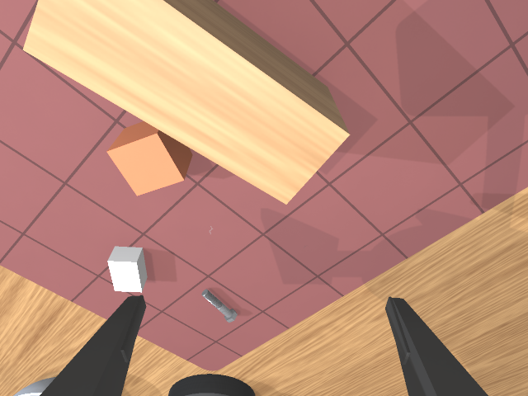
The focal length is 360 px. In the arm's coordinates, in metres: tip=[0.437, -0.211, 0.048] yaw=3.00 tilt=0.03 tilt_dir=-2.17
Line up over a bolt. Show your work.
Bolt: at (220, 306)
Going straight down, the gripper lands at: (264, 161)
Offset right in the image ≈ -0.034 m
Offset up in the image ≈ -0.125 m
Image right, in the arm's axes = (cos(yaw), sin(yaw)) = (cos(3.00), sin(3.00)) = (-0.990, 0.141)
Image up, in the arm's axes = (-sin(yaw), cos(yaw)) = (-0.141, -0.990)
Move = offset right × image right + offset up × image up = -0.034 × (-0.990, 0.141) + (-0.125) × (-0.141, -0.990) = (0.051, 0.119) m
Goal = tip + move = (0.437, -0.211) + (0.051, 0.119) = (0.488, -0.092) m
Length of the move = √(0.051² + 0.119²) = 0.129 m
Lined up before moving (within 0.02 m)? 0.129 ≥ 0.02, so no
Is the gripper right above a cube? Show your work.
Cube: at (149, 157)
Going straight down, the gripper lands at: (264, 161)
Offset right in the image ≈ -0.058 m
Offset up in the image ≈ 0.018 m
Image right, in the arm's axes = (cos(yaw), sin(yaw)) = (cos(3.00), sin(3.00)) = (-0.990, 0.141)
Image up, in the arm's axes = (-sin(yaw), cos(yaw)) = (-0.141, -0.990)
Move = offset right × image right + offset up × image up = -0.058 × (-0.990, 0.141) + 0.018 × (-0.141, -0.990) = (0.055, -0.026) m
Goal = tip + move = (0.437, -0.211) + (0.055, -0.026) = (0.492, -0.237) m
Length of the move = √(0.055² + (-0.026)²) = 0.061 m
Lined up (within 0.02 m)? 0.061 ≥ 0.02, so no
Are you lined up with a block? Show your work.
Block: at (197, 82)
Going straight down, the gripper lands at: (264, 161)
Offset right in the image ≈ -0.024 m
Offset up in the image ≈ 0.065 m
Image right, in the arm's axes = (cos(yaw), sin(yaw)) = (cos(3.00), sin(3.00)) = (-0.990, 0.141)
Image up, in the arm's axes = (-sin(yaw), cos(yaw)) = (-0.141, -0.990)
Move = offset right × image right + offset up × image up = -0.024 × (-0.990, 0.141) + 0.065 × (-0.141, -0.990) = (0.015, -0.068) m
Goal = tip + move = (0.437, -0.211) + (0.015, -0.068) = (0.452, -0.279) m
Length of the move = √(0.015² + (-0.068)²) = 0.070 m
Lined up (within 0.02 m)? 0.070 ≥ 0.02, so no
